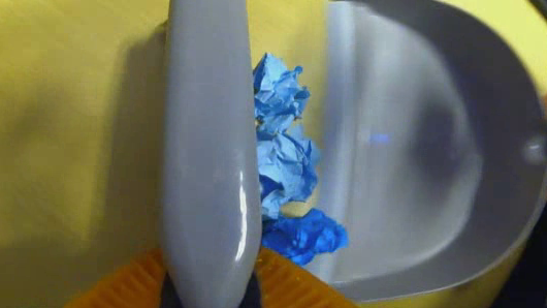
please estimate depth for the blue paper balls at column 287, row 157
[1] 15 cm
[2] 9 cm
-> 1
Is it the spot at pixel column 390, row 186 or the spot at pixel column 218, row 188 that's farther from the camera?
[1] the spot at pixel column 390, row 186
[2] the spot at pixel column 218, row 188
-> 1
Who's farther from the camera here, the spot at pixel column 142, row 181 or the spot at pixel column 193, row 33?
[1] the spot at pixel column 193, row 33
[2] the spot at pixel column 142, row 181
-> 2
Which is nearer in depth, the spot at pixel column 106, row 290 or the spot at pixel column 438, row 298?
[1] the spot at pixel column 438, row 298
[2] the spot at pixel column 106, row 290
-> 2
